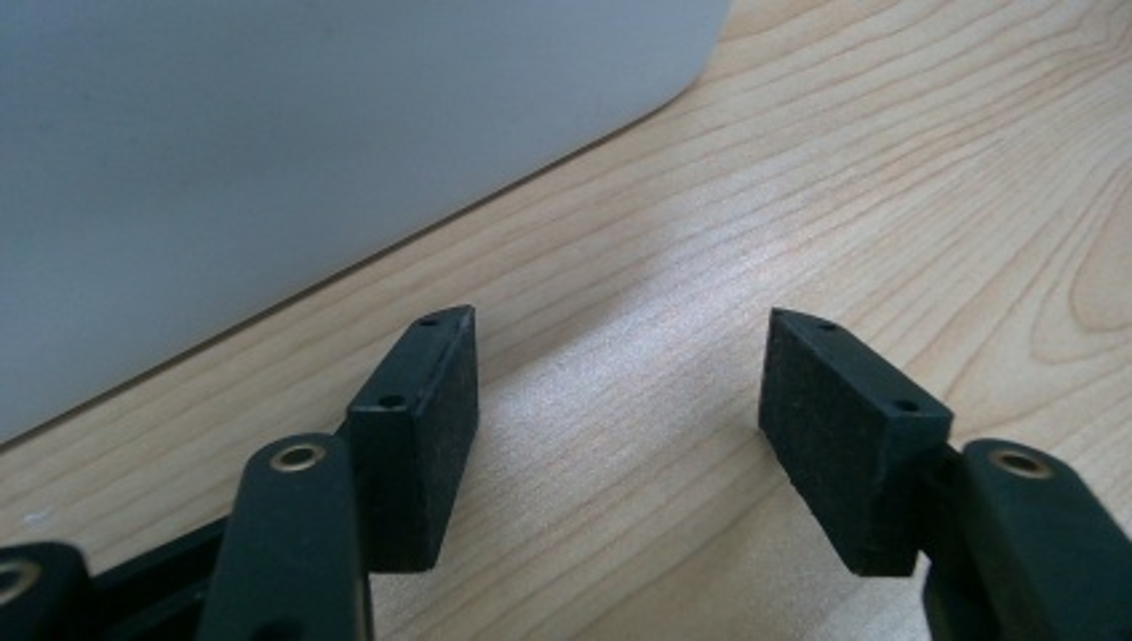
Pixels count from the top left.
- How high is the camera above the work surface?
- approximately 4.1 inches
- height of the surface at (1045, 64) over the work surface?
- approximately 0.0 inches
